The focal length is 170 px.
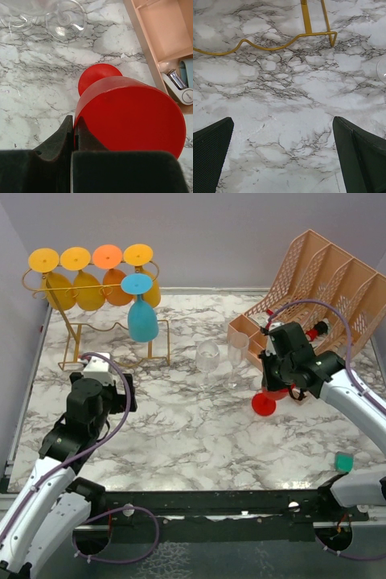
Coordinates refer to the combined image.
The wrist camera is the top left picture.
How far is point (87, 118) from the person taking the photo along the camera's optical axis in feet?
0.478

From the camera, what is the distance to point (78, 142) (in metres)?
0.088

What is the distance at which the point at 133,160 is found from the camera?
0.033 meters

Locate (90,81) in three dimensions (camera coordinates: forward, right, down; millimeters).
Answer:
(271, -10, -23)

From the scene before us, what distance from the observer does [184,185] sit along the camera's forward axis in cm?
3.2

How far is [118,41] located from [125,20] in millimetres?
34

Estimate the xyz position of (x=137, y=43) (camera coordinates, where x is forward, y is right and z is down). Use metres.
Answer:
(0.285, 0.065, -0.085)

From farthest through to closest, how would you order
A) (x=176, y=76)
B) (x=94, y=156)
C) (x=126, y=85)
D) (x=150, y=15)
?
1. (x=176, y=76)
2. (x=150, y=15)
3. (x=126, y=85)
4. (x=94, y=156)

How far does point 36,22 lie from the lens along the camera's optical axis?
0.914ft

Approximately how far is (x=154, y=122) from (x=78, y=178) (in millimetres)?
125

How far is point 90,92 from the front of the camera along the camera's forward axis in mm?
146

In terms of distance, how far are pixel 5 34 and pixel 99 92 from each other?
0.784ft

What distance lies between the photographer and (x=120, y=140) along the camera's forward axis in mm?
155

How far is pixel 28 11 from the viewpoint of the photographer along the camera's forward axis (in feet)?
0.903

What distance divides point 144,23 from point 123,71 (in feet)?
0.260

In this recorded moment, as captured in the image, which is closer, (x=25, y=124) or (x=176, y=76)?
(x=176, y=76)

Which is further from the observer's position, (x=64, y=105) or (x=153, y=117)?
(x=64, y=105)

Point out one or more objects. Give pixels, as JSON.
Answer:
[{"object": "red wine glass", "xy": [130, 112]}]
